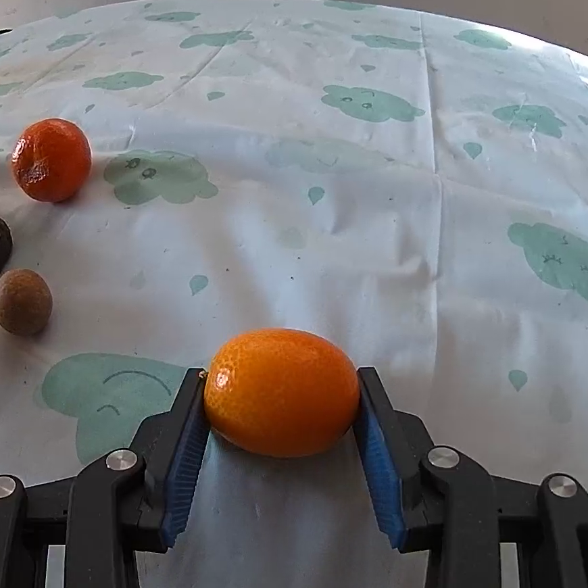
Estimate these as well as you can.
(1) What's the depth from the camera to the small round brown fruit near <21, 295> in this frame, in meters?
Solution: About 0.131m.
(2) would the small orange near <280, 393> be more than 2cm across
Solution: Yes.
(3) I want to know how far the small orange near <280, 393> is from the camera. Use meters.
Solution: About 0.097m.
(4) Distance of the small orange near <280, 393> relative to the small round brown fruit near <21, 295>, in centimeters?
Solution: About 10.3cm.
